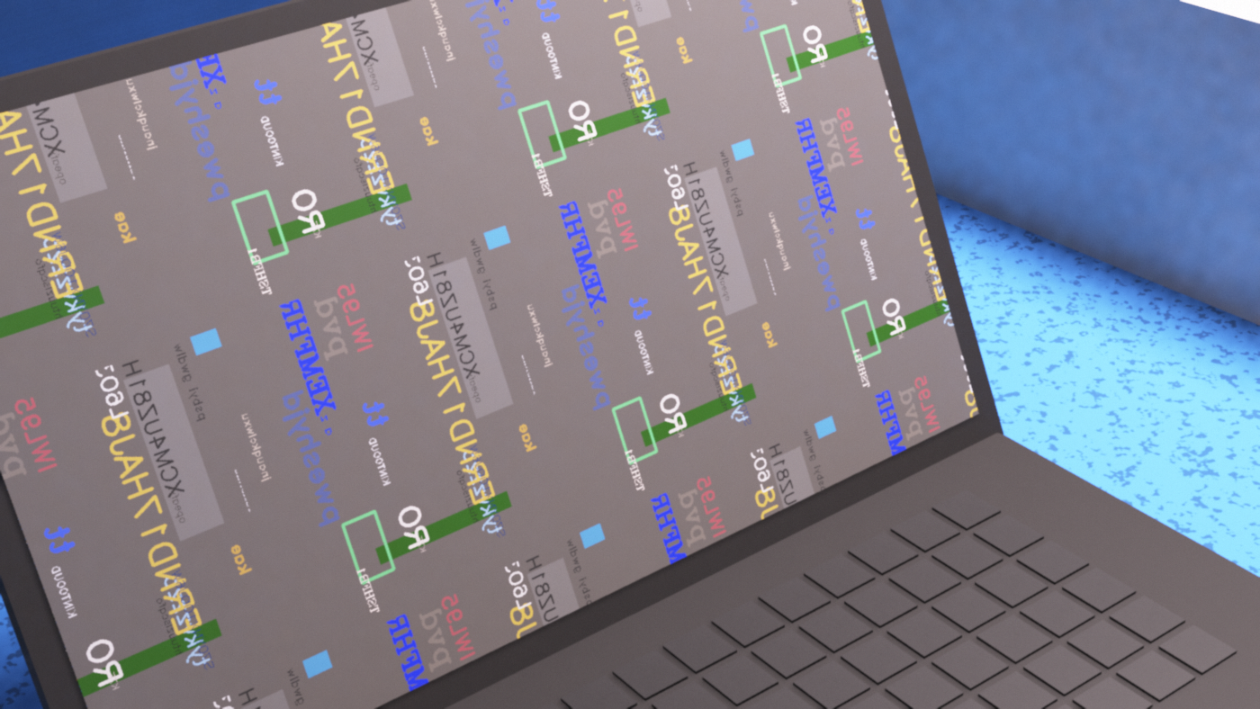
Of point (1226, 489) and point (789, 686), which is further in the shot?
point (1226, 489)

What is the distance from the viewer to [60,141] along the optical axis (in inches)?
20.07

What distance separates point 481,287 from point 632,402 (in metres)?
0.063

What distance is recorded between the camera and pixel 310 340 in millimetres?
545

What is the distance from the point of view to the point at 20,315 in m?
0.503

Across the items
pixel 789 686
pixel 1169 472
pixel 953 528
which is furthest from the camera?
pixel 1169 472

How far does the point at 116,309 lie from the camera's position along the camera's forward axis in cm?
51.6

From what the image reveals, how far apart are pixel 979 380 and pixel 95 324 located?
313mm

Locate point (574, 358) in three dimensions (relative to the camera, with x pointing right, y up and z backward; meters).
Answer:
(-0.017, -0.001, -0.591)

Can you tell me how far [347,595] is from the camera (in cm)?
54.9

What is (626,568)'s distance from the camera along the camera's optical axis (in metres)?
0.599

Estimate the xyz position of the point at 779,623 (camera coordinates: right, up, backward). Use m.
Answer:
(0.046, -0.083, -0.592)

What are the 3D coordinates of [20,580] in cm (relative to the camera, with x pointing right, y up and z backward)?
(-15.9, -5.9, -50.1)

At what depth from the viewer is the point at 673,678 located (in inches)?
22.47

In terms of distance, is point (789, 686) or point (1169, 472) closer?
point (789, 686)

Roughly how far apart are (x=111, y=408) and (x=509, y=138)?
0.146m

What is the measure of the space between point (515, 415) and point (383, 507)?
0.051 m

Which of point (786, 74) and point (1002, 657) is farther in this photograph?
point (786, 74)

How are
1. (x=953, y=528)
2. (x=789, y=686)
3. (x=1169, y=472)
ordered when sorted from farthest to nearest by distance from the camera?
(x=1169, y=472)
(x=953, y=528)
(x=789, y=686)

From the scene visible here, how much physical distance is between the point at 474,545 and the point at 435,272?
3.22 inches

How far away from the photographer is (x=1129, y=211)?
2.611 ft

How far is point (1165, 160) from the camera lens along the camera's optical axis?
0.772 meters

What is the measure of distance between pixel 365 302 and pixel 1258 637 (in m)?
0.284
